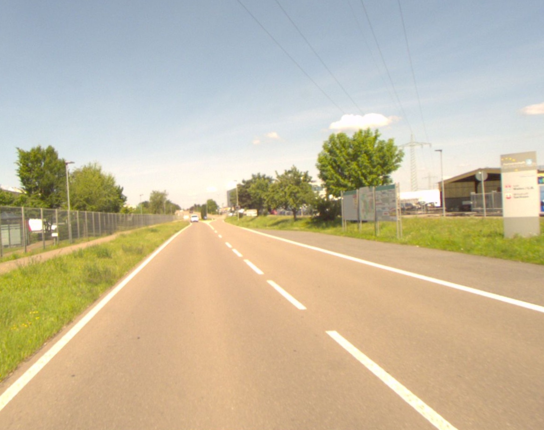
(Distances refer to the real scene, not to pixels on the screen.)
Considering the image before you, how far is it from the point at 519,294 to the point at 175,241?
20068 mm

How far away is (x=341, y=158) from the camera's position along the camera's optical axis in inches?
1282

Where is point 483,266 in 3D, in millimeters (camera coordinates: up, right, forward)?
(-1428, 5635, 13118)

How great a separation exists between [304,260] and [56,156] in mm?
39769

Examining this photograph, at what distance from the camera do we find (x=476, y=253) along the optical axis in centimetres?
1586

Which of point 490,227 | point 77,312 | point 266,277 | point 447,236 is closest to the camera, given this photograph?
point 77,312

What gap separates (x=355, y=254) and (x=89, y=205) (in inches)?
982

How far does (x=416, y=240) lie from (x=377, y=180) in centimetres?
1113

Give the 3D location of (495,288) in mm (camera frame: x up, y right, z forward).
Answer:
(-1496, 4391, 9715)

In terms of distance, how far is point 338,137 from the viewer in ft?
108

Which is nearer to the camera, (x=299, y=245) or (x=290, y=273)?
(x=290, y=273)

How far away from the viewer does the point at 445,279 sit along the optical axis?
10765mm

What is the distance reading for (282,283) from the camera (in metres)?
10.4

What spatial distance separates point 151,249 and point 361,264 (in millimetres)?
10300

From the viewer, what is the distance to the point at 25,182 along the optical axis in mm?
42224

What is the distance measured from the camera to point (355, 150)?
33.4 metres

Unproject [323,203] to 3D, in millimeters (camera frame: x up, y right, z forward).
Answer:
(1057, 4033, 38796)

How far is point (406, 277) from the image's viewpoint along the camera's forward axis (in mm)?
11099

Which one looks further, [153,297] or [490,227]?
[490,227]

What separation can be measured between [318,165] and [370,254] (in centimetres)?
1772

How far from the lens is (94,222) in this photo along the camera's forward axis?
101 ft

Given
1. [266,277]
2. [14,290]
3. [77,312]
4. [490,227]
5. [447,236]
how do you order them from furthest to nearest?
1. [490,227]
2. [447,236]
3. [266,277]
4. [14,290]
5. [77,312]

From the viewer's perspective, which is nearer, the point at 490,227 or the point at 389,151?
the point at 490,227
